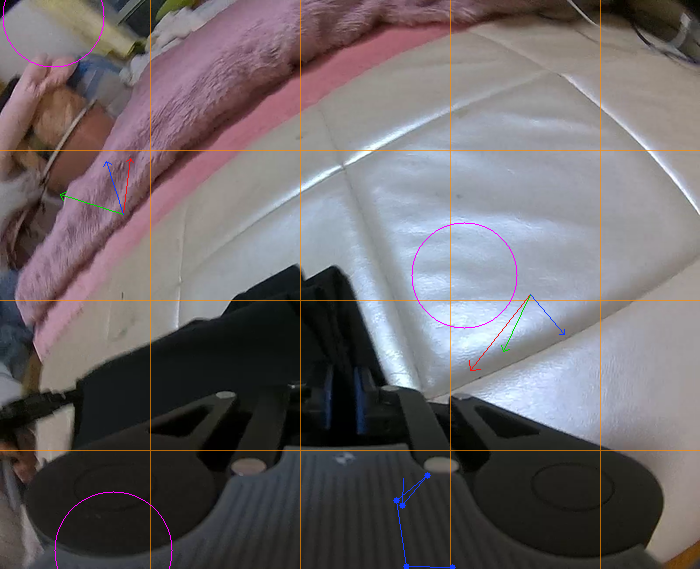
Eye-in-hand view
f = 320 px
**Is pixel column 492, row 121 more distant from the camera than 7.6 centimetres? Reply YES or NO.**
YES

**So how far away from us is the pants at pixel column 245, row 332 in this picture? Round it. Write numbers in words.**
Nineteen centimetres

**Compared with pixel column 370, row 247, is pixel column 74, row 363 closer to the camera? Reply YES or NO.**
NO

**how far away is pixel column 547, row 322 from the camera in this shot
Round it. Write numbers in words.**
Thirteen centimetres

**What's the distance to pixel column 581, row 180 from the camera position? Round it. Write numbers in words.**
Fourteen centimetres

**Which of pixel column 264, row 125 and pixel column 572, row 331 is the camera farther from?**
Pixel column 264, row 125

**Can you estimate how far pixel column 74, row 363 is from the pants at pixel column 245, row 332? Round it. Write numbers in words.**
Fifty-one centimetres

